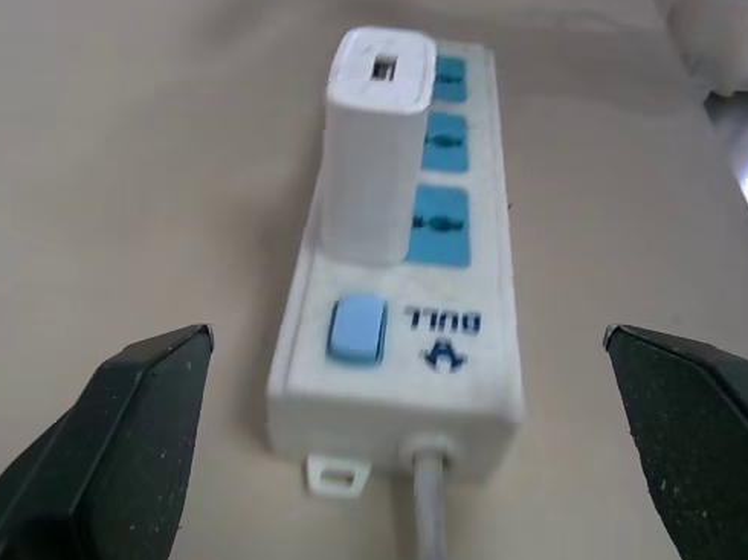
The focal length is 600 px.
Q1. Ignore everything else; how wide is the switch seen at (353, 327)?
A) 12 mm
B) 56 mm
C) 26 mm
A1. A

